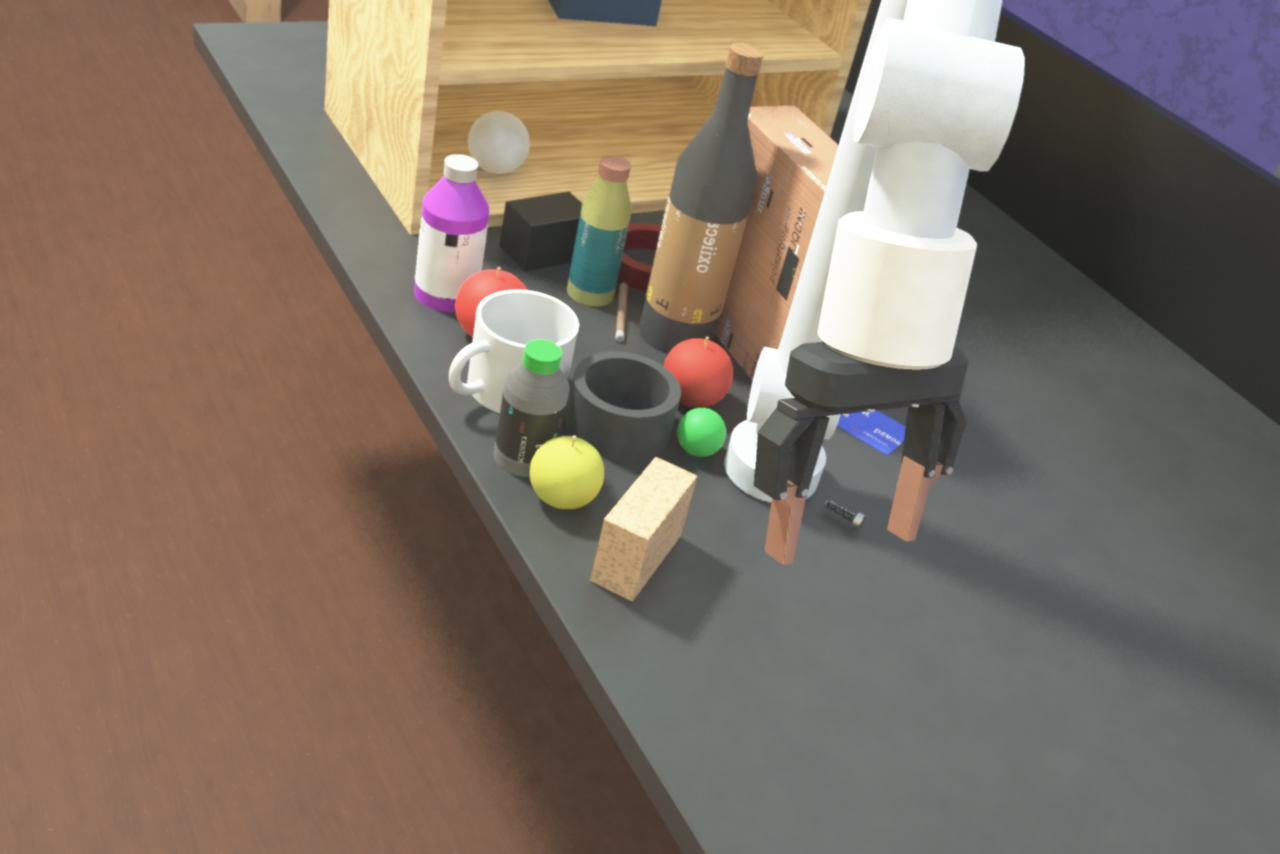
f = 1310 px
Operator: Which is closer to the camera if you compare the mug at (514, 325) and the ball at (498, 142)?
Robot: mug
Operator: Judging by depth only, is the point at (659, 550) nearer to the viewer than the bottle at (601, 234)? Reply YES or NO.
Robot: YES
Operator: Can you estimate how far the ball at (498, 142) is from the mug at (514, 325)? In m, please. Leave out the unit.
Robot: 0.3
Operator: When you look at this photo, can you tell me which of the two, the point at (954, 467) or the point at (1155, 51), is positioned farther away from the camera that took it?
Robot: point at (1155, 51)
Operator: How far does the point at (657, 253) lie from the point of view of this shot? In m, please. Leave out the unit.
Robot: 1.2
